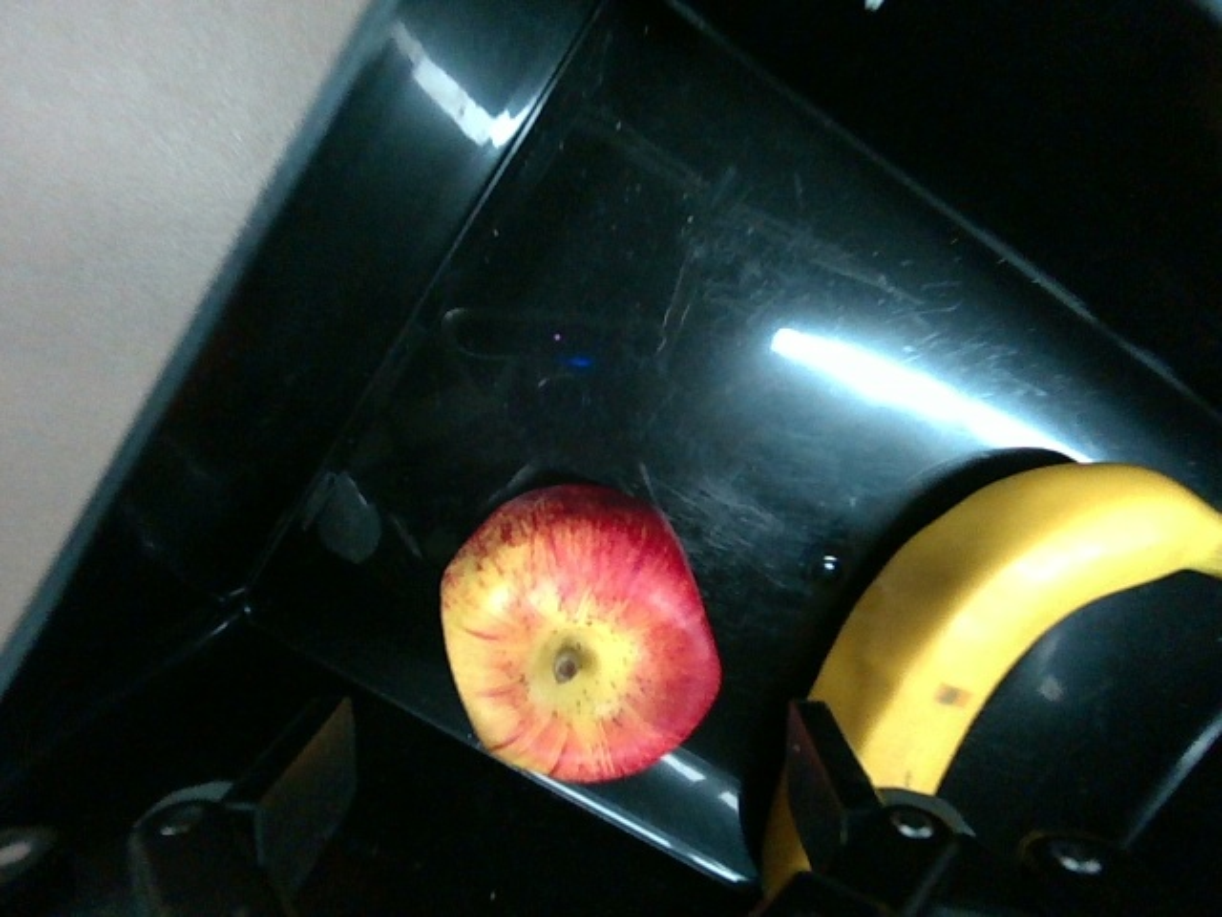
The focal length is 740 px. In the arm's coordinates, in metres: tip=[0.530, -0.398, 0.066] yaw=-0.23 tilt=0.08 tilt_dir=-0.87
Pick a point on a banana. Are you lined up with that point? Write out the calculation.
Banana: at (1062, 535)
Where the gripper would land: (570, 737)
Error right in the image ≈ 0.135 m
Error up in the image ≈ 0.036 m
Image right, in the arm's axes = (cos(yaw), sin(yaw)) = (cos(-0.23), sin(-0.23)) = (0.974, -0.228)
Image up, in the arm's axes = (-sin(yaw), cos(yaw)) = (0.228, 0.974)
Move = error right · image right + error up · image up = 0.135 · (0.974, -0.228) + 0.036 · (0.228, 0.974) = (0.140, 0.004) m
Target = tip + move = (0.530, -0.398) + (0.140, 0.004) = (0.670, -0.394) m
Length of the move = √(0.140² + 0.004²) = 0.140 m
Lined up (within 0.02 m)? 0.140 ≥ 0.02, so no
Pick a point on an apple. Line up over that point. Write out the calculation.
Apple: at (579, 639)
Where the gripper would land: (570, 737)
Error right in the image ≈ 0.003 m
Error up in the image ≈ 0.023 m
Image right, in the arm's axes = (cos(yaw), sin(yaw)) = (cos(-0.23), sin(-0.23)) = (0.974, -0.228)
Image up, in the arm's axes = (-sin(yaw), cos(yaw)) = (0.228, 0.974)
Move = error right · image right + error up · image up = 0.003 · (0.974, -0.228) + 0.023 · (0.228, 0.974) = (0.008, 0.022) m
Target = tip + move = (0.530, -0.398) + (0.008, 0.022) = (0.538, -0.376) m
Length of the move = √(0.008² + 0.022²) = 0.023 m
Lined up before the move (within 0.02 m)? 0.023 ≥ 0.02, so no
